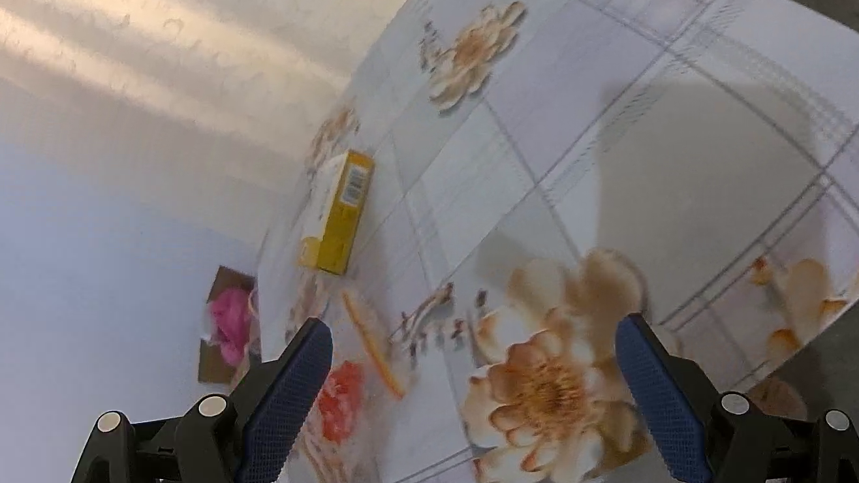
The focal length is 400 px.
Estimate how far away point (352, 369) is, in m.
0.290
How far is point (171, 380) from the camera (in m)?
1.157
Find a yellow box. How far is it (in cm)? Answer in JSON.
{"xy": [331, 214], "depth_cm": 34.9}
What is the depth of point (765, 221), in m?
0.112
